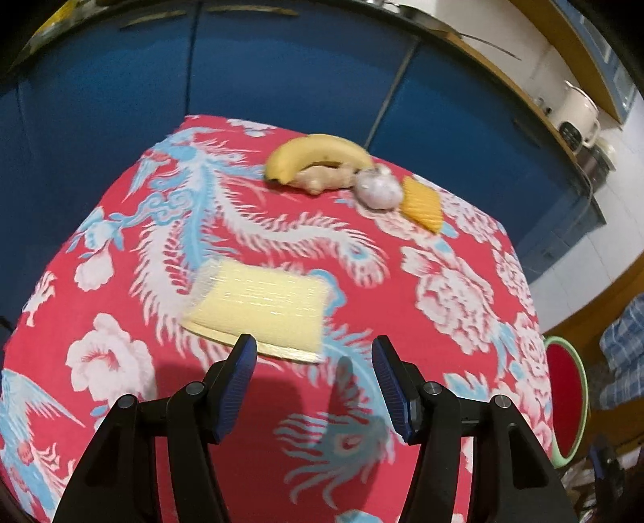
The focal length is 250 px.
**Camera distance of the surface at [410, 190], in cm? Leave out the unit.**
27.3

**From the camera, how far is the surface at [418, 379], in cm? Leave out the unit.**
8.1

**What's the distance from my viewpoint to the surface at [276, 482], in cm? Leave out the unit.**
10.1

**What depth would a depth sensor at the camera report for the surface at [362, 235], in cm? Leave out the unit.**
22.9

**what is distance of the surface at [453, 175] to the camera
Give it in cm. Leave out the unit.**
51.4

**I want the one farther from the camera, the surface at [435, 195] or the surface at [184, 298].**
surface at [435, 195]

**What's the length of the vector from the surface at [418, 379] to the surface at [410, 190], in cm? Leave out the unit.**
24.9

